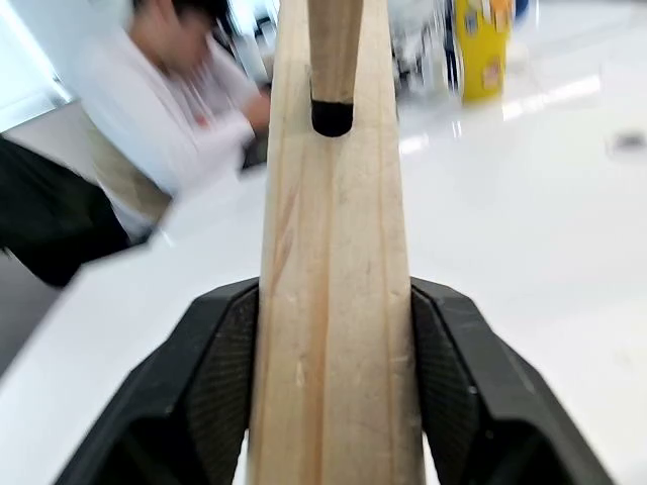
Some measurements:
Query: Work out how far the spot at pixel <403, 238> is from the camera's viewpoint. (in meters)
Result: 0.088m.
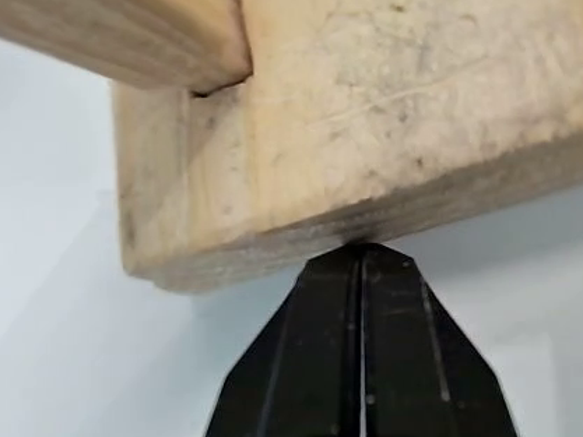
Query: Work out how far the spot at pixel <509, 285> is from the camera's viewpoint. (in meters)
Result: 0.080m.
